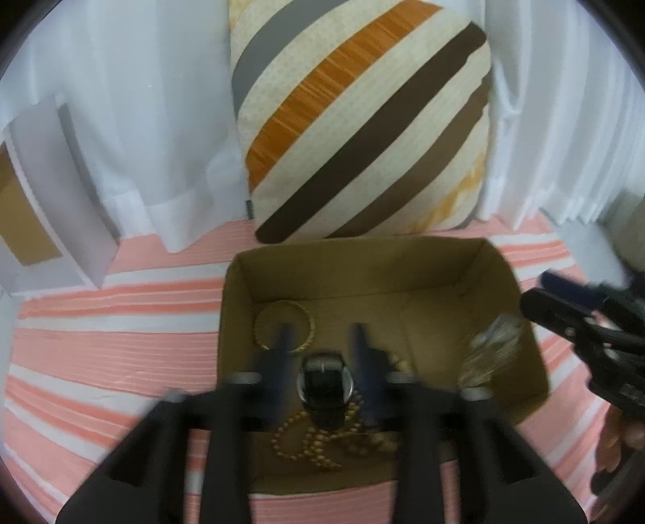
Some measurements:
**Please report the distance between the lens and the spot at 330,116. In millimetres, please. Answer in JSON.**
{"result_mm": 230}

**which one closer to camera, the spot at 291,258 or the spot at 142,293? Answer in JSON.**
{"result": "spot at 291,258"}

**Which lies at the greater depth: the black-strapped wristwatch at 325,383 or the white curtain at 141,120? Answer in JSON.**
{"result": "white curtain"}

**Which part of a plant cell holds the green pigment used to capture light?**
The chloroplast

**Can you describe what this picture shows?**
A black gripper is over an open box of jewellery on a striped pink and white cloth, with a striped cushion and white curtains behind it.

**Are the camera and the striped cushion at 363,120 more than 100mm apart? Answer in JSON.**
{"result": true}

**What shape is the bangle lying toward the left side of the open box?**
Round, like a ring

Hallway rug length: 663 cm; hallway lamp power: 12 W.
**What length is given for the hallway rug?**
The hallway rug is given as 663 cm long.

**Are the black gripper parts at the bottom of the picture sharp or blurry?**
Blurry

